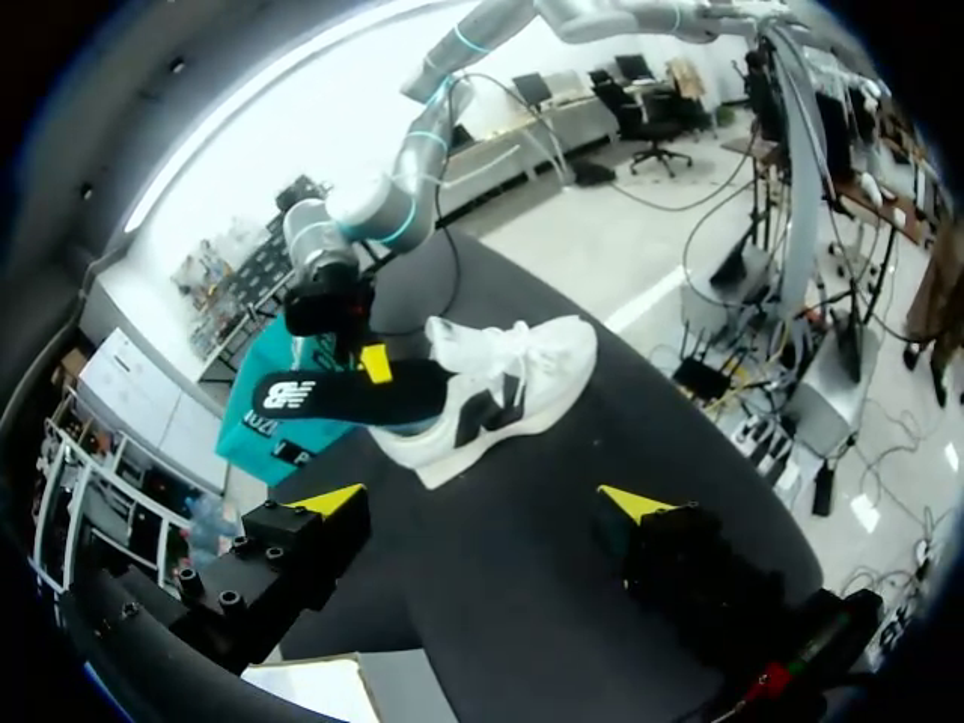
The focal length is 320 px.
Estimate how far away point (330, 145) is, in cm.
214.8
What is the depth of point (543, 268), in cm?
196.2
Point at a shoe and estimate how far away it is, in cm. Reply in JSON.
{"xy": [520, 377], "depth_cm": 34.2}
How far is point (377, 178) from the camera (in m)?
0.40
